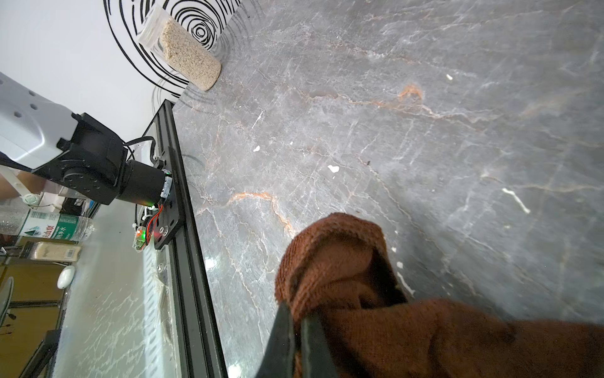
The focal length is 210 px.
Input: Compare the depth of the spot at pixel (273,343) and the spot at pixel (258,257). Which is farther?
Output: The spot at pixel (258,257).
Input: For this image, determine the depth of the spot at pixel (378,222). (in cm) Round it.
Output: 15 cm.
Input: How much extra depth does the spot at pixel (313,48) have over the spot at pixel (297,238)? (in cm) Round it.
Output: 17 cm.
